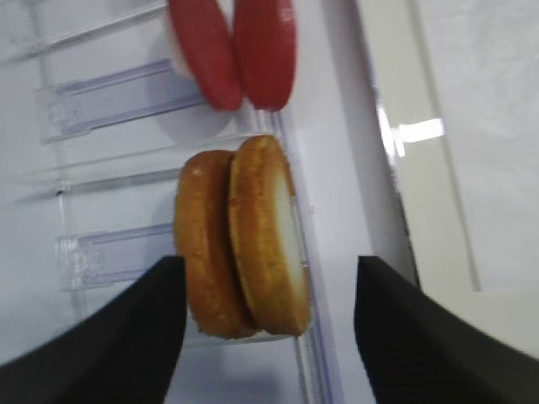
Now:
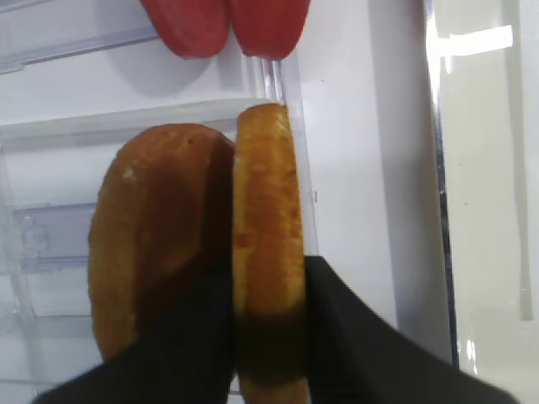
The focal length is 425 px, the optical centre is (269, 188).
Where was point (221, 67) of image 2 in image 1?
[237, 122]
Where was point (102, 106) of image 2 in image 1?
[150, 155]
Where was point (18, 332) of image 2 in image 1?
hidden
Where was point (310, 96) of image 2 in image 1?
[300, 137]
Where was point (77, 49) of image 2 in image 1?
[133, 116]
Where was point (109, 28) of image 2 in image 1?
[157, 100]
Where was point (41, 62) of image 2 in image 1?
[105, 126]
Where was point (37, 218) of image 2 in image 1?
[96, 243]
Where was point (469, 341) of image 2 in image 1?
hidden
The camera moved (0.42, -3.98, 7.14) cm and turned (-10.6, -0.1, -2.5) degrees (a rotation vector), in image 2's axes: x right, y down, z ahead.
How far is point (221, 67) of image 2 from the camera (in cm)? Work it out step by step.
Match in image 1: (237, 122)
Lens distortion: small
With the camera's turn undone = (237, 122) rotated by (10.6, 0.1, 2.5) degrees = (241, 37)
Disparity in y = 37 - 67 = -30 px
Pixels from centre = 37 - 188 = -151 px
Depth = (focal length * move down - pixels from centre * move ahead) / disparity = (425 * (-3.98) - (-151) * 7.14) / (-30) = (-1691.5 - (-1078.14)) / (-30) = -613.36 / (-30) = 20.4 cm
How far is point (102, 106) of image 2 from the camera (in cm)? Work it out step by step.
Match in image 1: (150, 155)
Lens distortion: small
With the camera's turn undone = (150, 155) rotated by (10.6, 0.1, 2.5) degrees = (150, 68)
Disparity in x = 150 - 102 = 48 px
Pixels from centre = 150 - 269 = -119 px
Depth = (focal length * move right - pixels from centre * move ahead) / disparity = (425 * 0.42 - (-119) * 7.14) / 48 = (178.5 - (-849.66)) / 48 = 1028.16 / 48 = 21.4 cm
